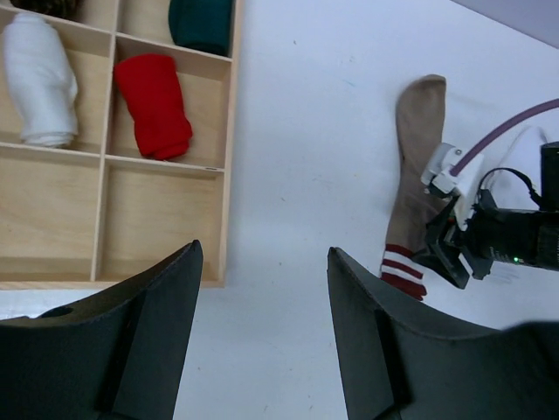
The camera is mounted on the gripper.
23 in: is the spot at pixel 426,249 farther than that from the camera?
No.
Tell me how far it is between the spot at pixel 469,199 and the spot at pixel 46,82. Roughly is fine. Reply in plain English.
A string stretched from the spot at pixel 469,199 to the spot at pixel 46,82 would measure 16 in.
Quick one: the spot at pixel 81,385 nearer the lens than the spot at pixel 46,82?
Yes.
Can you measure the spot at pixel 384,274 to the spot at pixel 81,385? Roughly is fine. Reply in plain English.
The spot at pixel 384,274 and the spot at pixel 81,385 sit about 17 in from each other.
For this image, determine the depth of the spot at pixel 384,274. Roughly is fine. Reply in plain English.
The spot at pixel 384,274 has a depth from the camera of 18 in.
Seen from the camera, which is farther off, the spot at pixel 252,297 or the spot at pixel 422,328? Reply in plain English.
Out of the spot at pixel 252,297 and the spot at pixel 422,328, the one further from the camera is the spot at pixel 252,297.
